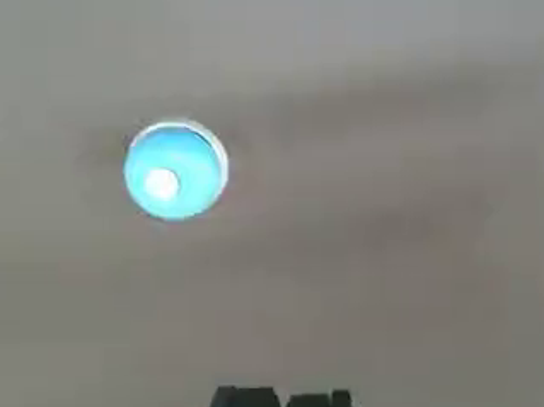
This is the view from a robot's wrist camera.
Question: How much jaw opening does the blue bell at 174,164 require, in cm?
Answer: 6.3 cm.

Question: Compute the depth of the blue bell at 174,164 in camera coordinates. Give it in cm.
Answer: 39.5 cm.

